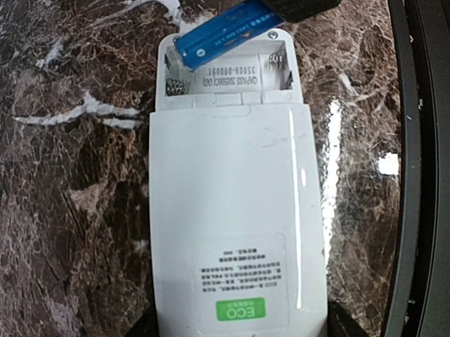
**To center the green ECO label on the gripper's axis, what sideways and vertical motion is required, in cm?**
Go 0.2 cm to the left and 1.4 cm up.

